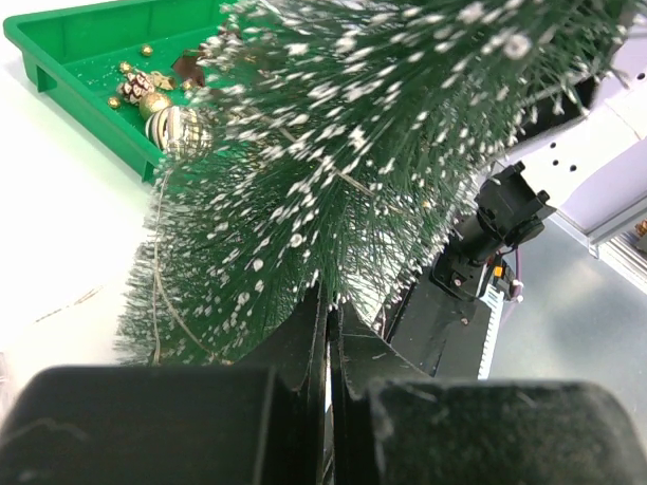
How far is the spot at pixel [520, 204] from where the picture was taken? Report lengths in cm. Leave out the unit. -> 49.9
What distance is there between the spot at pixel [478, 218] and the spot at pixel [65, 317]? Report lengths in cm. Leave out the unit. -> 48.6
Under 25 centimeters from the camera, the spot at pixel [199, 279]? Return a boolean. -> true
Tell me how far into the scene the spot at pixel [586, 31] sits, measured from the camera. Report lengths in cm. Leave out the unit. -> 10.9
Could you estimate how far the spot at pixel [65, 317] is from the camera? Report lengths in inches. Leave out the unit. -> 13.1
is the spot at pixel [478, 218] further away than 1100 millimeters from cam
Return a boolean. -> false
